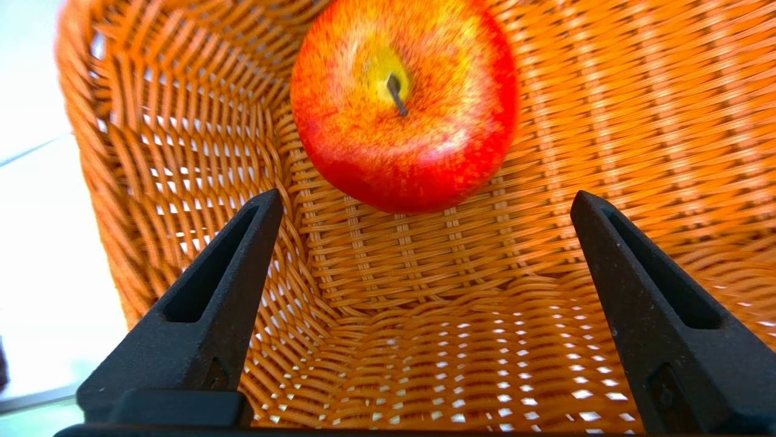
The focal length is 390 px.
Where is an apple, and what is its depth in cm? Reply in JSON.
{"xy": [405, 104], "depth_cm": 13.0}
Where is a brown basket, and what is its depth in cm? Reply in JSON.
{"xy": [432, 329], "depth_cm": 17.1}
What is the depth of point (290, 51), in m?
0.189
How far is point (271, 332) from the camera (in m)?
0.172
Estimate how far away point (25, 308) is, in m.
0.283
